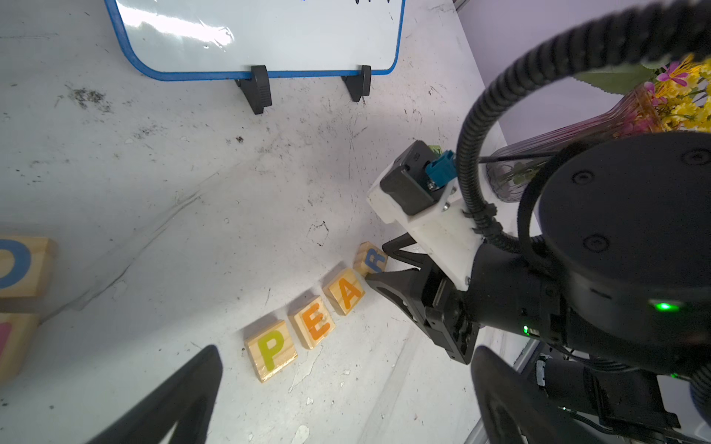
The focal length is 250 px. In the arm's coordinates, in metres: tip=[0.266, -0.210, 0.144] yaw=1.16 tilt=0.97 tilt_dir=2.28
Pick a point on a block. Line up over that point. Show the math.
Block: pixel (270, 346)
Spot straight below the gripper: (266, 341)
Gap right in the picture: about 0.004 m
Gap up in the picture: about -0.004 m
Picture right, in the arm's axes = (cos(yaw), sin(yaw)) = (cos(1.16), sin(1.16)) = (0.399, 0.917)
Picture up, in the arm's axes = (-sin(yaw), cos(yaw)) = (-0.917, 0.399)
Move = gap right * picture right + gap up * picture up = 0.004 * (0.399, 0.917) + (-0.004) * (-0.917, 0.399) = (0.005, 0.002) m
New position = tip + move = (0.266, -0.210) + (0.005, 0.002) = (0.271, -0.208) m
Distance to move = sqrt(0.005^2 + 0.002^2) = 0.005 m
Lined up already (within 0.02 m)? 0.005 < 0.02, so yes
